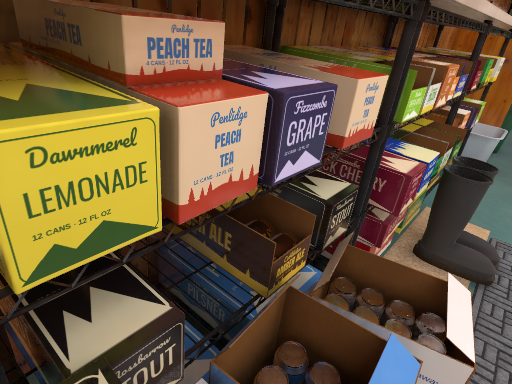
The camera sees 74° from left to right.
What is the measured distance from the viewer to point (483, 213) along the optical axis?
178.2 cm

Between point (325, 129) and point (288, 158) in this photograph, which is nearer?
point (288, 158)

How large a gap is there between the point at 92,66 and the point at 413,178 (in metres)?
0.811

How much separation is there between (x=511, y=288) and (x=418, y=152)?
681 millimetres

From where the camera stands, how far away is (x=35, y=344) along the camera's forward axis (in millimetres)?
400

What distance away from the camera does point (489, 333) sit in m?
1.052

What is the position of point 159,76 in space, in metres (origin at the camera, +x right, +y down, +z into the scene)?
(-0.102, -0.123, 0.358)

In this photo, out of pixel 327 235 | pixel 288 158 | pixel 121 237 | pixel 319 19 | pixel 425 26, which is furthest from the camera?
pixel 425 26

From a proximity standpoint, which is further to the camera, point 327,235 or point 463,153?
point 463,153

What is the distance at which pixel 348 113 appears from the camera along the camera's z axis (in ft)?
1.957

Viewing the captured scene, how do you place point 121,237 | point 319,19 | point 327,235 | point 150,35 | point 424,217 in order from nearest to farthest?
1. point 121,237
2. point 150,35
3. point 327,235
4. point 319,19
5. point 424,217

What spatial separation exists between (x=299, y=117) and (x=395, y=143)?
0.791m

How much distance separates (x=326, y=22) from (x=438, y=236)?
2.929 ft

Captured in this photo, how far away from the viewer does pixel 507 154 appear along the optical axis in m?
2.762

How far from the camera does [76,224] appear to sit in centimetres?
27.0

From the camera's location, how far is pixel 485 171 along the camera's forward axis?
4.043ft

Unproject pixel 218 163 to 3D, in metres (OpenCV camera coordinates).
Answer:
(-0.041, -0.031, 0.369)

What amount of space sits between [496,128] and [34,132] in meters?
3.039

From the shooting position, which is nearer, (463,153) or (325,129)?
(325,129)

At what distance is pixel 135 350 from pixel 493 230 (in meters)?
1.803

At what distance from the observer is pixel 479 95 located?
2610mm

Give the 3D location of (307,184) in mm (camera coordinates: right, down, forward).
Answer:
(118, -17, 774)

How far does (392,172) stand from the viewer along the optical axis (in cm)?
91.5
